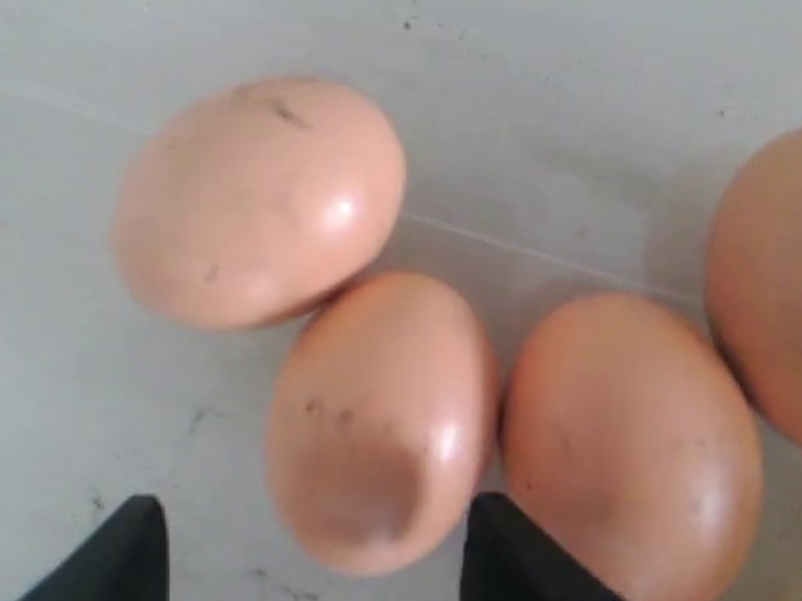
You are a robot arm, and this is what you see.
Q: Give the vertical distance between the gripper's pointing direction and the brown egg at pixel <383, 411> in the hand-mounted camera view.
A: 14 millimetres up
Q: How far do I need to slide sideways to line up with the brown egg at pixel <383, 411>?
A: 12 millimetres to the right
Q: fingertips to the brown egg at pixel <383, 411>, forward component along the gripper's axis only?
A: 20 millimetres
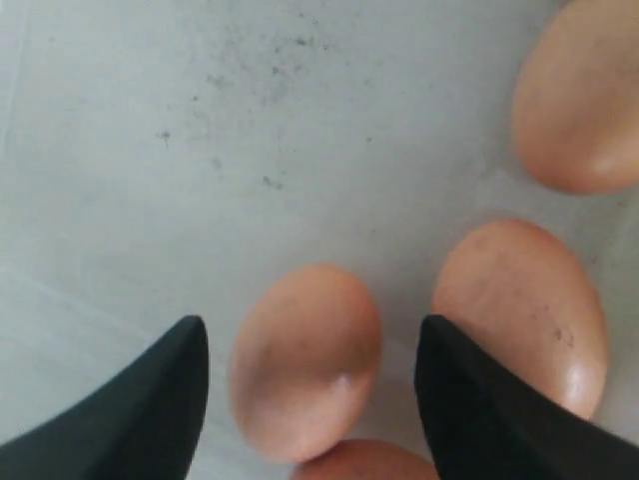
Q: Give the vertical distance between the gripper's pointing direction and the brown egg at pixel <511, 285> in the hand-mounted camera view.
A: 17 millimetres up
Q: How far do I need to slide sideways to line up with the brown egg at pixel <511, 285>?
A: 46 millimetres to the right
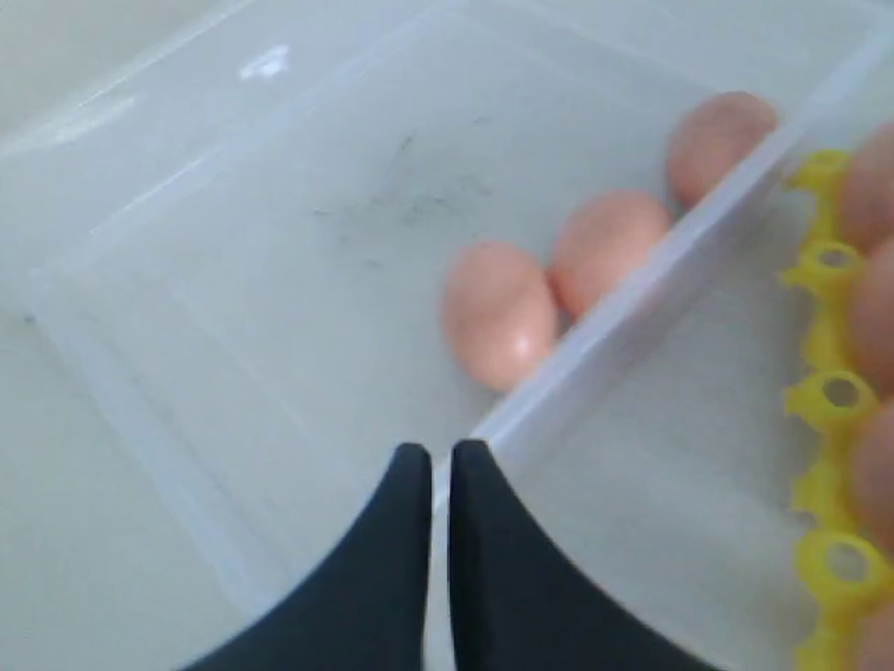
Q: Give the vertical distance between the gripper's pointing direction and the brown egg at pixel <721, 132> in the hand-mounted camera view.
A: 42 millimetres up
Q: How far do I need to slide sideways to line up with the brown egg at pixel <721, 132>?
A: 109 millimetres to the right
